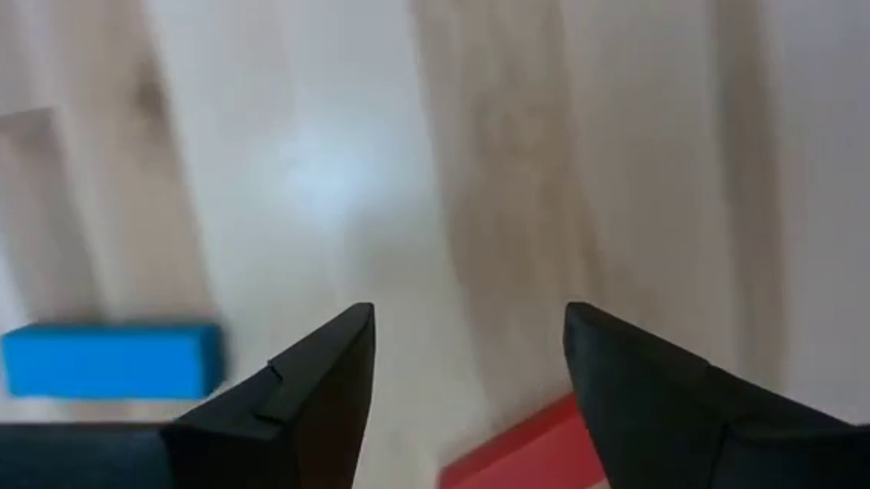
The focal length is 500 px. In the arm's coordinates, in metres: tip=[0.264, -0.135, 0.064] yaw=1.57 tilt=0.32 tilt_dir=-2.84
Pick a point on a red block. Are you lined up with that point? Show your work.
Red block: pixel (534, 466)
Where the gripper would land: (470, 293)
Offset right in the image ≈ 0.021 m
Offset up in the image ≈ -0.056 m
Image right, in the arm's axes = (cos(yaw), sin(yaw)) = (cos(1.57), sin(1.57)) = (0.001, 1.000)
Image up, in the arm's axes = (-sin(yaw), cos(yaw)) = (-1.000, 0.001)
Move = offset right · image right + offset up · image up = 0.021 · (0.001, 1.000) + (-0.056) · (-1.000, 0.001) = (0.056, 0.021) m
Goal = tip + move = (0.264, -0.135) + (0.056, 0.021) = (0.320, -0.114) m
Length of the move = √(0.056² + 0.021²) = 0.060 m
Lined up (within 0.02 m)? 0.060 ≥ 0.02, so no
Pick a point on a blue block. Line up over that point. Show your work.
Blue block: pixel (86, 361)
Where the gripper would land: (470, 293)
Offset right in the image ≈ -0.131 m
Offset up in the image ≈ -0.022 m
Image right, in the arm's axes = (cos(yaw), sin(yaw)) = (cos(1.57), sin(1.57)) = (0.001, 1.000)
Image up, in the arm's axes = (-sin(yaw), cos(yaw)) = (-1.000, 0.001)
Move = offset right · image right + offset up · image up = -0.131 · (0.001, 1.000) + (-0.022) · (-1.000, 0.001) = (0.022, -0.131) m
Goal = tip + move = (0.264, -0.135) + (0.022, -0.131) = (0.286, -0.266) m
Length of the move = √(0.022² + (-0.131)²) = 0.133 m
Lined up before moving (within 0.02 m)? 0.133 ≥ 0.02, so no
